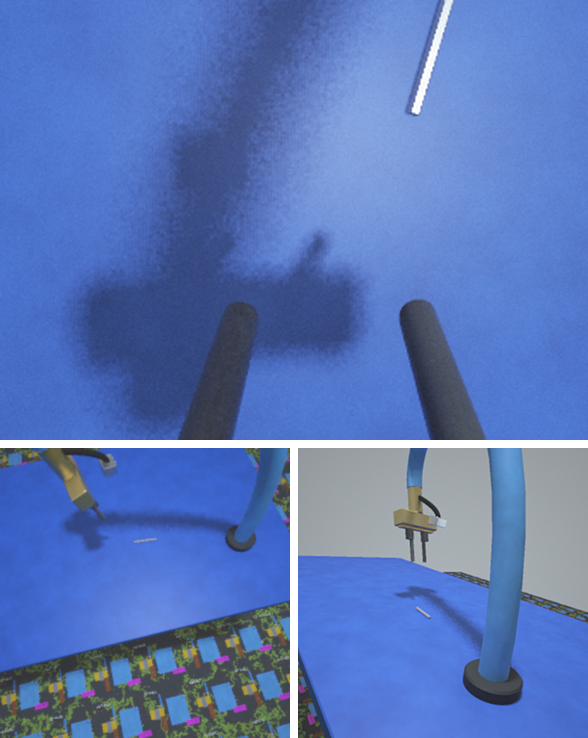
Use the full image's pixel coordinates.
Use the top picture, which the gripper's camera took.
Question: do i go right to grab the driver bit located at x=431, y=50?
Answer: Yes.

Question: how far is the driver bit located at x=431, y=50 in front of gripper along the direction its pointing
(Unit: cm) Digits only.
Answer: 13.9

